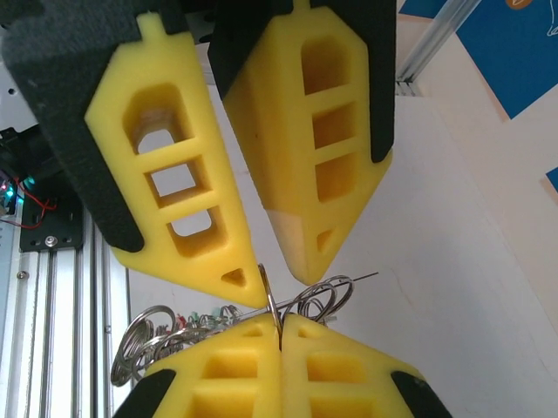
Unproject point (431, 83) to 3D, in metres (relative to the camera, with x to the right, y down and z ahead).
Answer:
(0.378, -0.310, 0.836)

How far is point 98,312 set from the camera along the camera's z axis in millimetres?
426

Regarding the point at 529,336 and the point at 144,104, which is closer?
the point at 144,104

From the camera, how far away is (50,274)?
429 millimetres

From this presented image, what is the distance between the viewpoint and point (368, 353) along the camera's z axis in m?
0.070

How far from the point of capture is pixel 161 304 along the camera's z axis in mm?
449

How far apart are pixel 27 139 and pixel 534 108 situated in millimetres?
784

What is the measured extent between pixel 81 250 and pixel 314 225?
461 millimetres

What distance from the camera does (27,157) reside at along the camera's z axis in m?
0.357

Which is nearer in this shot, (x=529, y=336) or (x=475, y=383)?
(x=475, y=383)

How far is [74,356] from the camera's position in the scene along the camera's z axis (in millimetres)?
397

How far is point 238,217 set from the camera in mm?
71

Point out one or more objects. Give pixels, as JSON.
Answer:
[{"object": "keys", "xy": [186, 325]}, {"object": "thin keyring", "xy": [270, 300]}]

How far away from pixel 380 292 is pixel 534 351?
0.296 metres

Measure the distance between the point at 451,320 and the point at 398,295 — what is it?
10.1cm

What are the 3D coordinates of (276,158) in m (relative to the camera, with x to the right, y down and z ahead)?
(0.000, -0.012, 0.082)

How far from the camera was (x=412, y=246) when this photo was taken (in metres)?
0.611

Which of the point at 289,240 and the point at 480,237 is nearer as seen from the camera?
the point at 289,240
